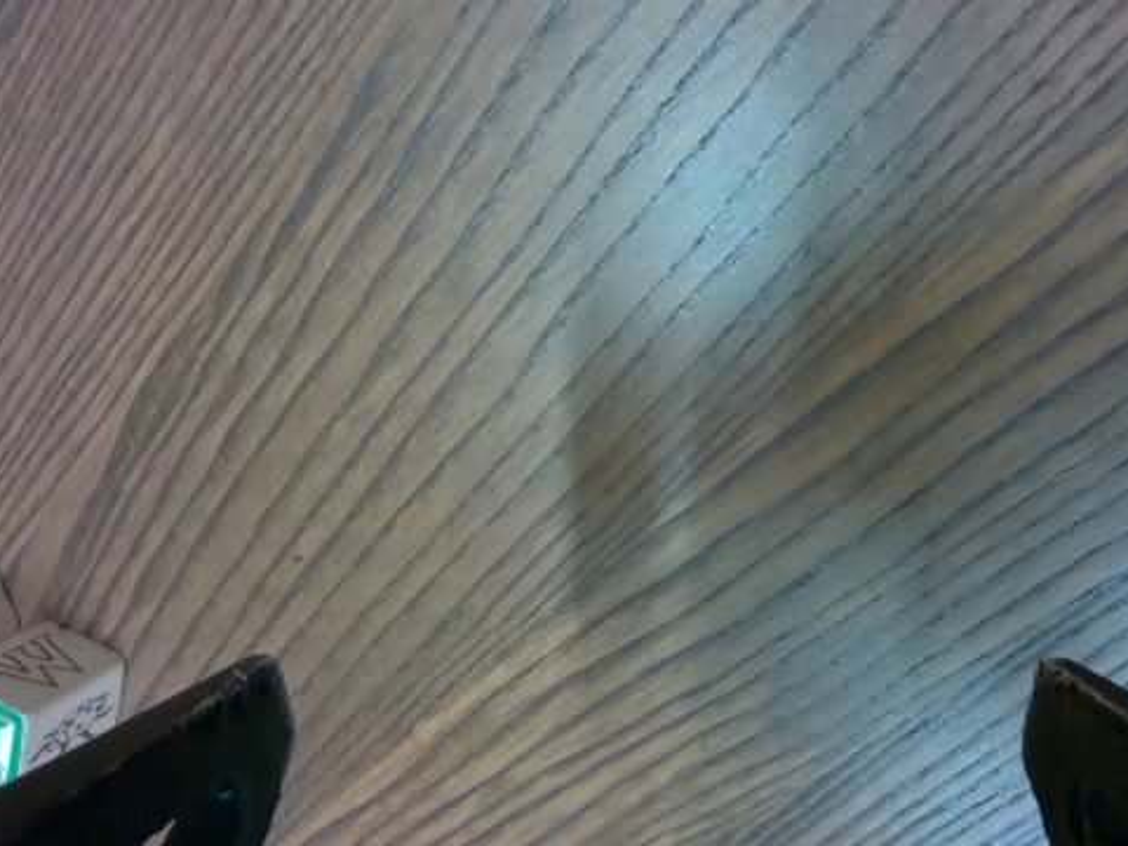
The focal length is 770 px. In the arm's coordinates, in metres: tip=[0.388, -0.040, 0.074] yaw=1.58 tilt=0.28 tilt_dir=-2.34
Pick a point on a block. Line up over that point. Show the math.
Block: pixel (27, 696)
Spot straight below the gripper: (729, 490)
Gap right in the image ≈ -0.191 m
Gap up in the image ≈ -0.068 m
Image right, in the arm's axes = (cos(yaw), sin(yaw)) = (cos(1.58), sin(1.58)) = (-0.009, 1.000)
Image up, in the arm's axes = (-sin(yaw), cos(yaw)) = (-1.000, -0.009)
Move = gap right * image right + gap up * image up = -0.191 * (-0.009, 1.000) + (-0.068) * (-1.000, -0.009) = (0.070, -0.190) m
Target = tip + move = (0.388, -0.040) + (0.070, -0.190) = (0.458, -0.230) m
Distance to move = sqrt(0.070^2 + (-0.190)^2) = 0.202 m
Lined up before moving (within 0.02 m)? 0.202 >= 0.02, so no
